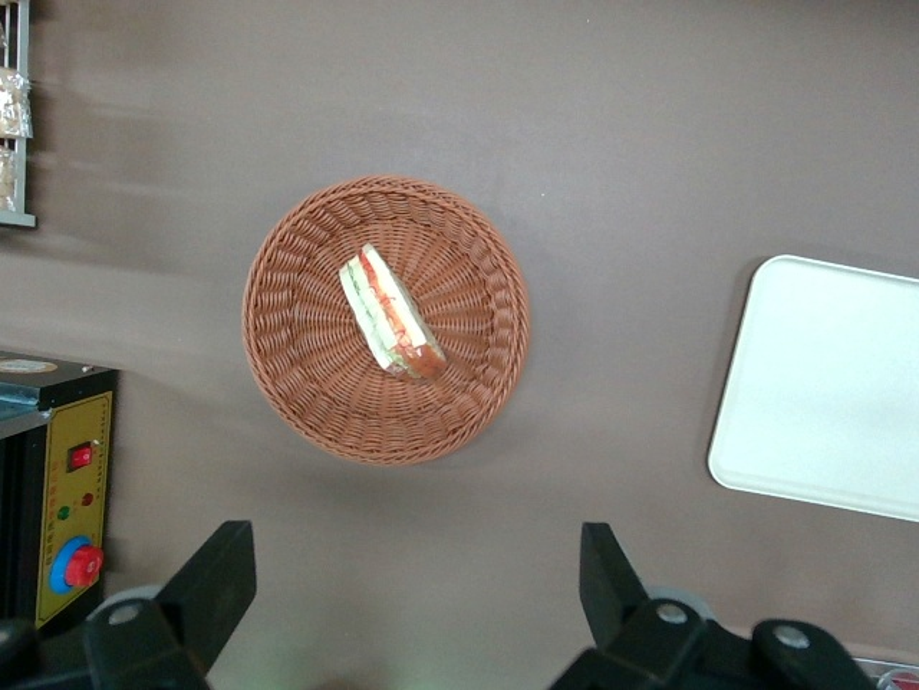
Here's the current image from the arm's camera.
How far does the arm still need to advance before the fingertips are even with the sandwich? Along where the gripper points, the separation between its tips and the sandwich is 35.8 centimeters.
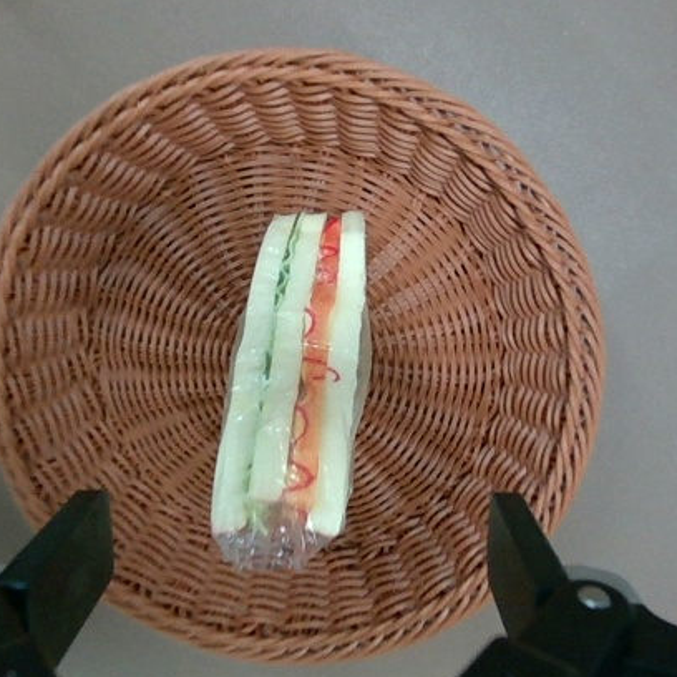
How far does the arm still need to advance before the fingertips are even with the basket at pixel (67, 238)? Along where the gripper points, the separation between its tips and the basket at pixel (67, 238) is 15.9 centimeters.
